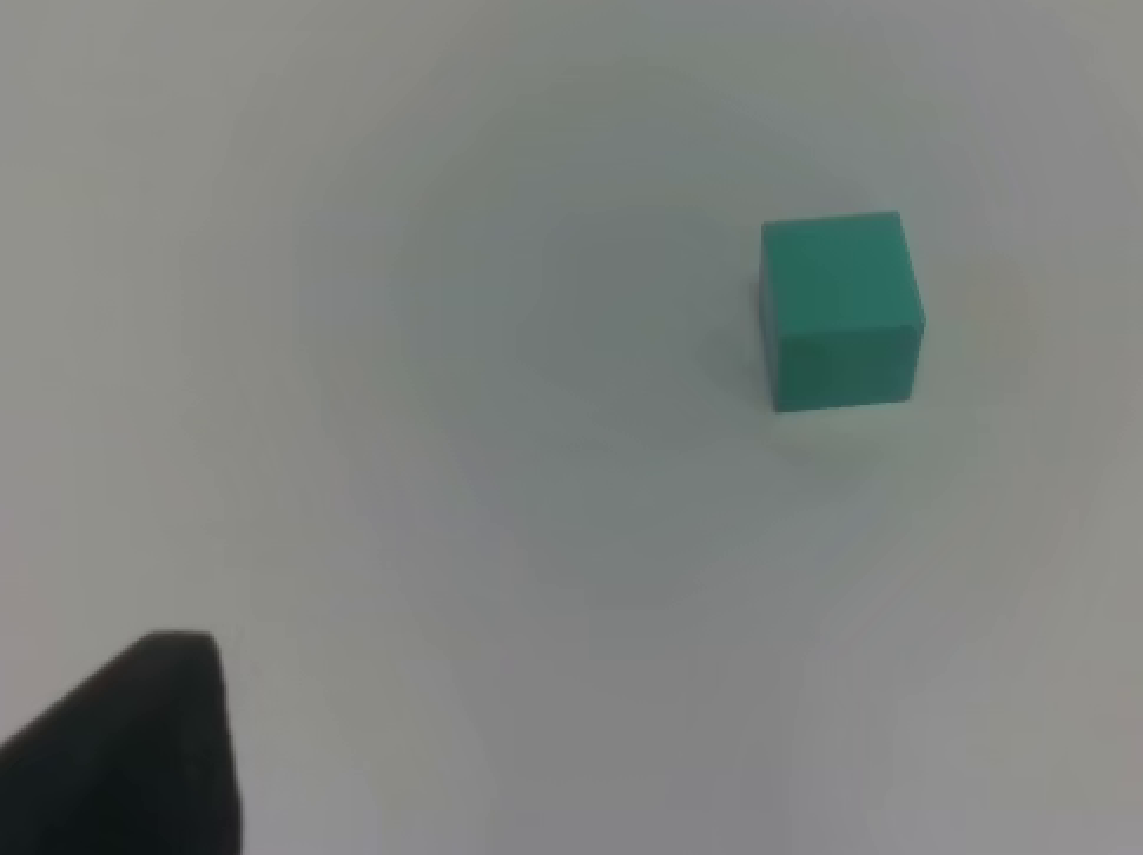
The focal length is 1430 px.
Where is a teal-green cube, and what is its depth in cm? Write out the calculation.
Location: (840, 297)
Endpoints: (834, 217), (851, 407)
Size in the image = sqrt((851 - 834)^2 + (407 - 217)^2) = 191 px
Real size ≈ 5.6 cm
Depth = focal length * real size / size in the image = 1430 * 5.6 / 191 = 41.9 cm
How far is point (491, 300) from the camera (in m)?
0.450
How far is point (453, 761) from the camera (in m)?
0.366
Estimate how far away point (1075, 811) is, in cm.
35.5
